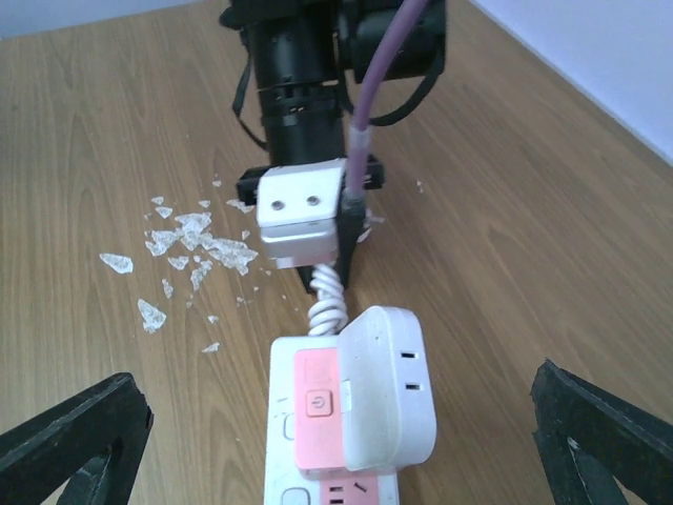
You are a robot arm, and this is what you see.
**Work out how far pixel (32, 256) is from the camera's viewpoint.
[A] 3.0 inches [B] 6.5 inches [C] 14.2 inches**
[C]

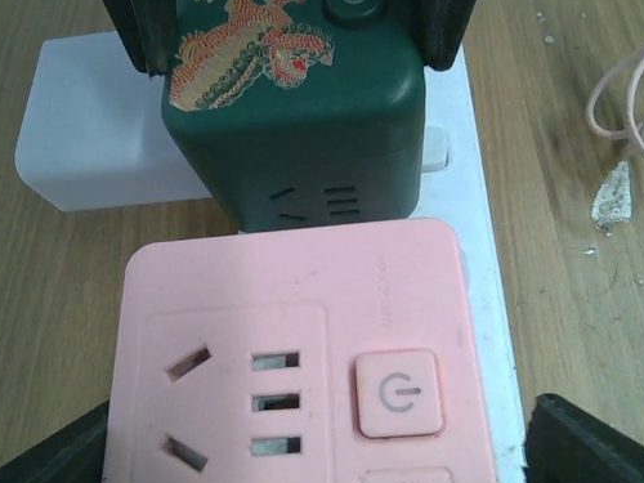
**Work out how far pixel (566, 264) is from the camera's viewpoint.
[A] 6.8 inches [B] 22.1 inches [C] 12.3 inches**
[A]

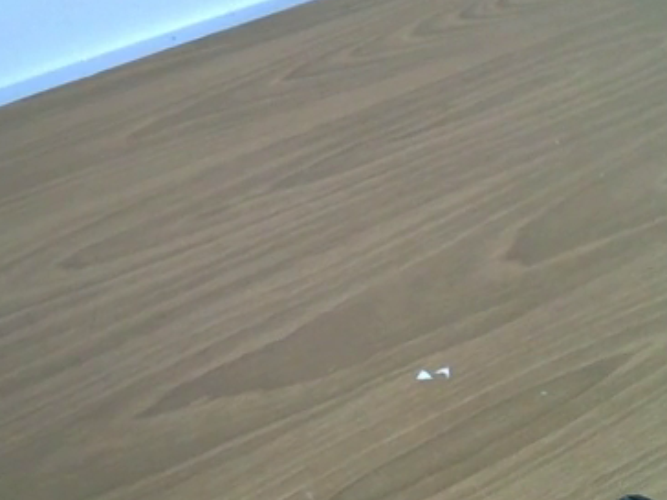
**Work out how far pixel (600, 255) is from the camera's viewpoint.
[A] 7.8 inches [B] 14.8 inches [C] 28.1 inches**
[B]

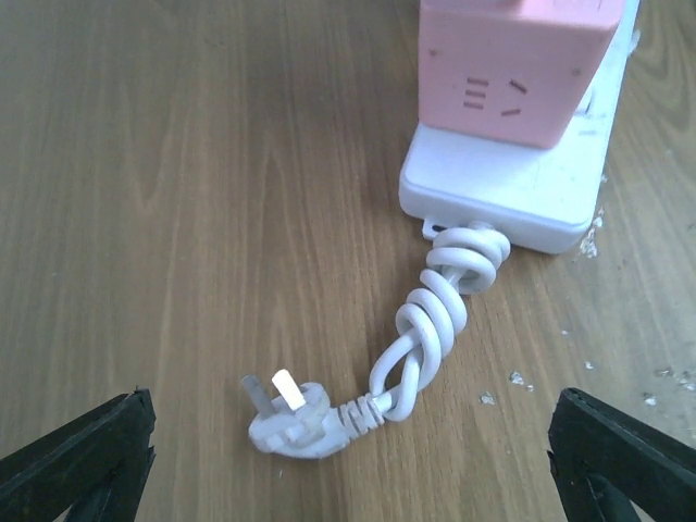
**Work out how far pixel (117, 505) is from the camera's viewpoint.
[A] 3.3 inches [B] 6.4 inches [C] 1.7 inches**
[A]

